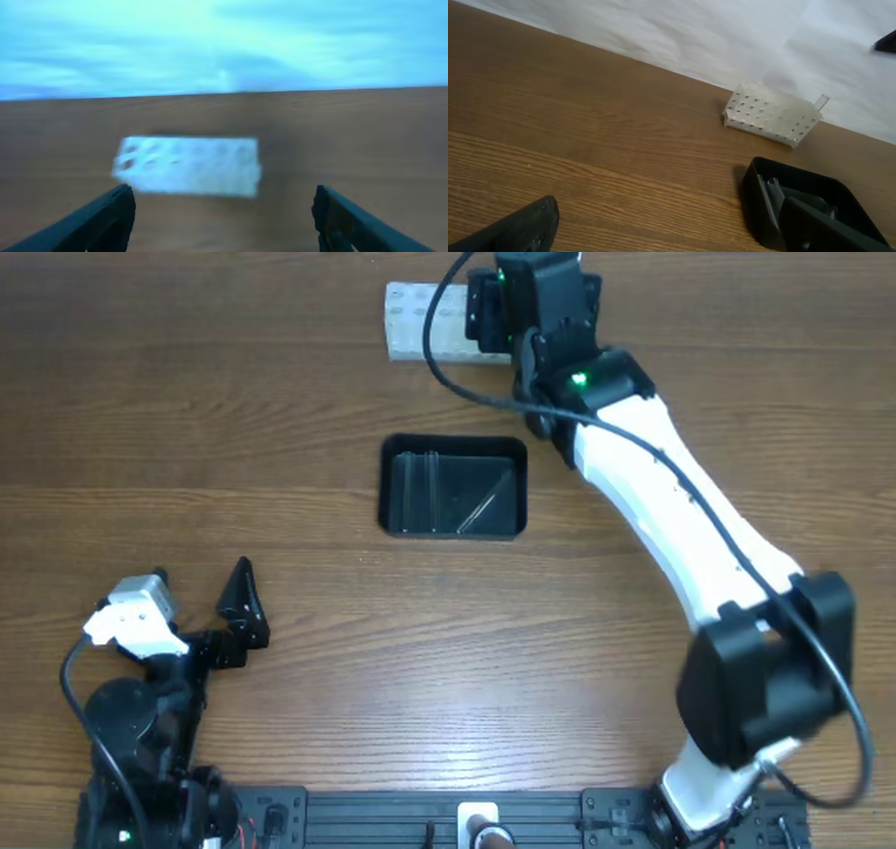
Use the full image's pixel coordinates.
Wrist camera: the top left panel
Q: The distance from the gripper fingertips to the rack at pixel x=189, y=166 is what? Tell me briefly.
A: About 19.4 centimetres from the rack at pixel x=189, y=166.
